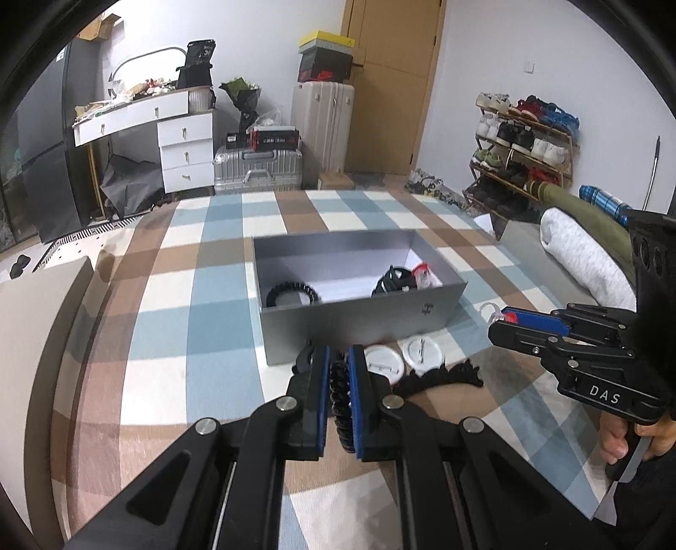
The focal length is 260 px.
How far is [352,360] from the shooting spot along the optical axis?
105 millimetres

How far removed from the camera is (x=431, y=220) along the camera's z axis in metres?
0.480

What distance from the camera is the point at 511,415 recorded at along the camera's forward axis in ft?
0.594

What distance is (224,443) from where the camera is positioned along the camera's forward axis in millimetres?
63

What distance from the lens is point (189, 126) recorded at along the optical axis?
3.498 ft

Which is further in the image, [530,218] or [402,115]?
[402,115]

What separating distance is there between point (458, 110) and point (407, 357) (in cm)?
224.2

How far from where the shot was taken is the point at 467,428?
6.3 centimetres

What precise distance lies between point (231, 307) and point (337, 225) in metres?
0.225

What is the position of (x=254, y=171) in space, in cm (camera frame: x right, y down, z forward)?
(-42.6, -59.9, 118.9)

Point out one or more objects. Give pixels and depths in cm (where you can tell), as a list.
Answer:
- rolled white blanket (582,253)
- open grey box (359,323): 20.1 cm
- black coiled bracelet (340,401)
- black toothed strip (439,376): 20.3 cm

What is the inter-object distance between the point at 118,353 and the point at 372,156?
7.604ft

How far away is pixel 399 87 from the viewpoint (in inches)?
66.10

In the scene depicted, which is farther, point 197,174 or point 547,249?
point 197,174

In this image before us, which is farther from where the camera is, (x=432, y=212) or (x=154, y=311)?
(x=432, y=212)

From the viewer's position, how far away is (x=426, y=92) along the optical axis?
175.4 cm

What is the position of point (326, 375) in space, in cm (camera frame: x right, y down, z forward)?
(-0.4, 3.4, 9.9)

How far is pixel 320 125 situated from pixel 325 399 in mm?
1587
